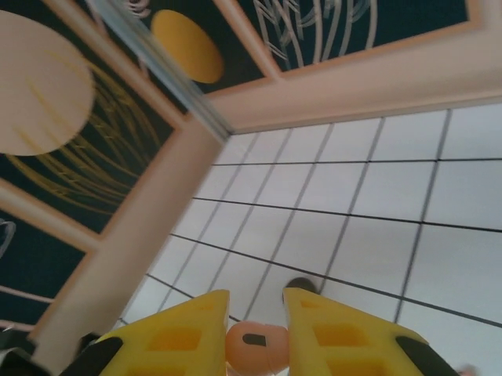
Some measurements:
Depth of the white tile at (x=393, y=192) from the viewer?
=> Depth: 43.7 centimeters.
How wide is the white tile at (x=393, y=192), so I know how far to open the claw?
=> Close to 8.9 centimeters.
